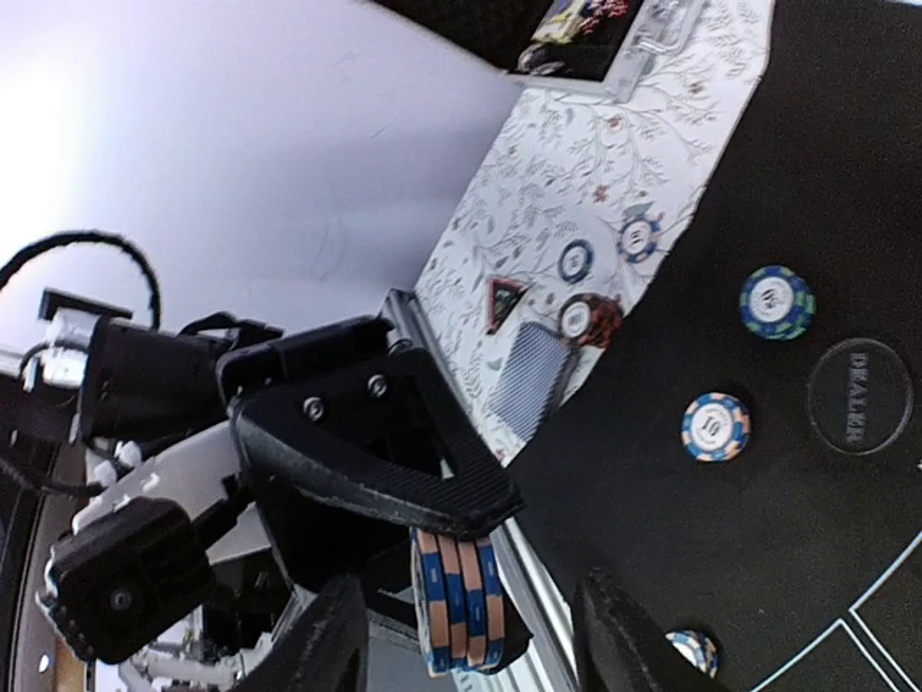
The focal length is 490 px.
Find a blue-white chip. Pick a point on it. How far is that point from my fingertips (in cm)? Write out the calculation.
Where the fingertips would meet: at (470, 595), depth ≈ 9.3 cm
Blue-white chip: at (574, 263), depth ≈ 41.4 cm
Ahead = object depth − fingertip depth = 41.4 − 9.3 = 32.1 cm
Right of the fingertips ≈ 9.4 cm
Down from the fingertips ≈ -12.2 cm
Total distance = √(ahead² + right² + down²) = √(32.1² + 9.4² + (-12.2)²) = 35.6 cm
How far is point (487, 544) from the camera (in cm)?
9.4
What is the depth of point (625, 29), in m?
0.360
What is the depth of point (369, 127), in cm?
59.2
